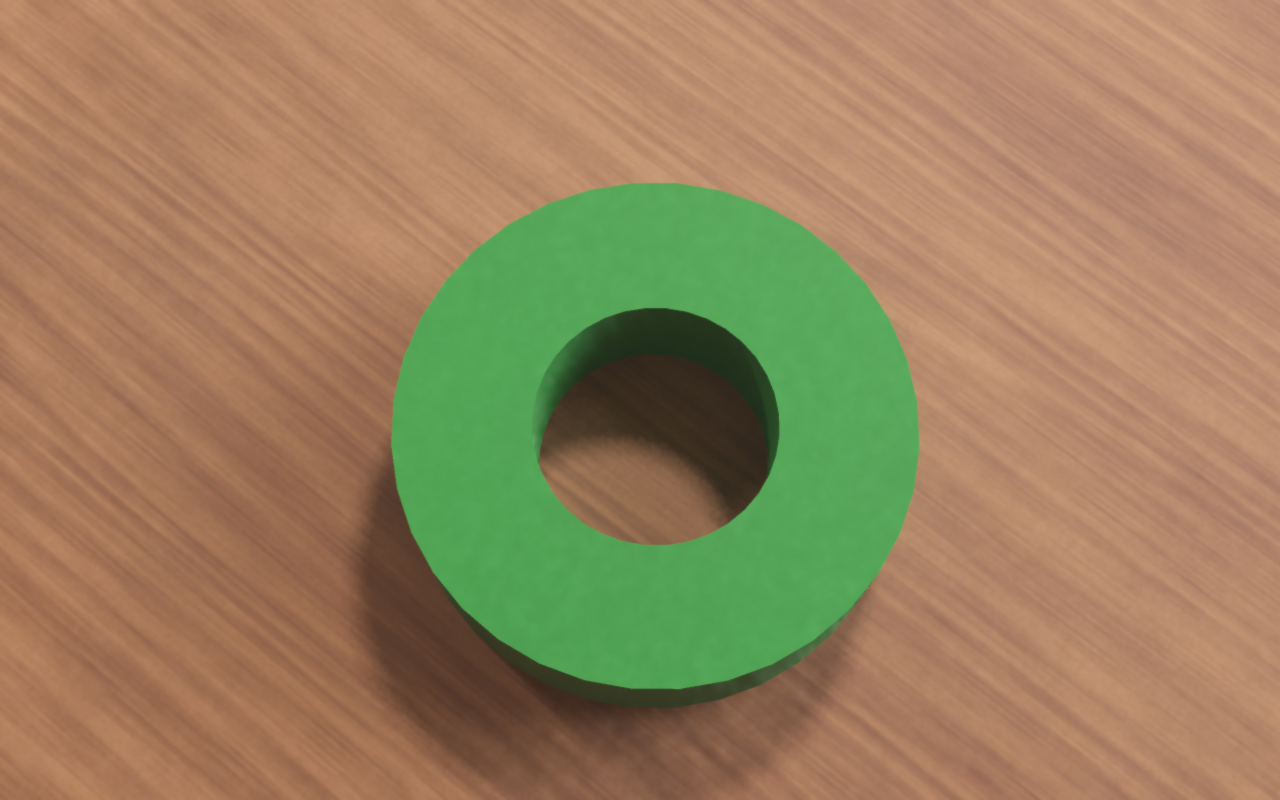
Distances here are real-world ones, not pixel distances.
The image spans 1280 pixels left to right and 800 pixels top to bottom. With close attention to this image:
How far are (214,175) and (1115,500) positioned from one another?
0.14 m

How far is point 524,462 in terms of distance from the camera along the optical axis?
0.702ft

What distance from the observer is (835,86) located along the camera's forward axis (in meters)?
0.25

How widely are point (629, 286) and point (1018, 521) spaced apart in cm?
6.3

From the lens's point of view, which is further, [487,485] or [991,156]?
[991,156]

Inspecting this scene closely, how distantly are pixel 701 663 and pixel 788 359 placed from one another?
4.1cm

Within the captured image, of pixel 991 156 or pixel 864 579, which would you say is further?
pixel 991 156

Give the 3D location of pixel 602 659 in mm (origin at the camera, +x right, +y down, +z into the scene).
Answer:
(-5, 32, 207)

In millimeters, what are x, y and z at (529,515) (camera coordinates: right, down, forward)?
(-14, 15, 212)

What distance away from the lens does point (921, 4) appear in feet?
0.84

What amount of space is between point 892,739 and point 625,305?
0.222 ft

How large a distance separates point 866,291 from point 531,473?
0.166ft

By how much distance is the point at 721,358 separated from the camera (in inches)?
9.09

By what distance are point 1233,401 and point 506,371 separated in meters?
0.10

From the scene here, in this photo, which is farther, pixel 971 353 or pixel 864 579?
pixel 971 353

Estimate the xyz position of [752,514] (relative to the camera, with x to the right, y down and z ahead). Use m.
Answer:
(0.014, 0.015, 0.212)

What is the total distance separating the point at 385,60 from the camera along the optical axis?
25.2 cm

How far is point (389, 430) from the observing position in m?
0.23

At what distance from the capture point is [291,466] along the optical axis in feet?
0.77

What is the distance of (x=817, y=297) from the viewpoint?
0.22 metres

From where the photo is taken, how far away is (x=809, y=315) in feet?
0.72
